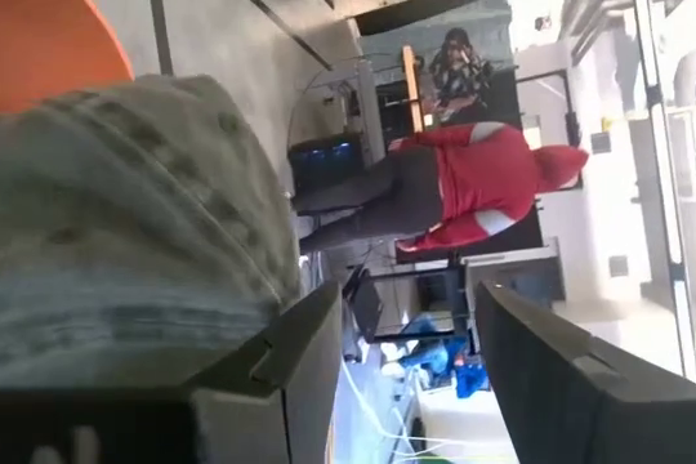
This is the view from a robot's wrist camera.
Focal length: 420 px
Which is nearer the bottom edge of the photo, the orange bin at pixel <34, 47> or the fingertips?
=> The fingertips.
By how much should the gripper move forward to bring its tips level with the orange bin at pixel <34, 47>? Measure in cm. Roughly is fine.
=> 10 cm.
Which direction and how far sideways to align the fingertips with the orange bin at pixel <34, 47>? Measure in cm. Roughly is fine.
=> 16 cm to the left.
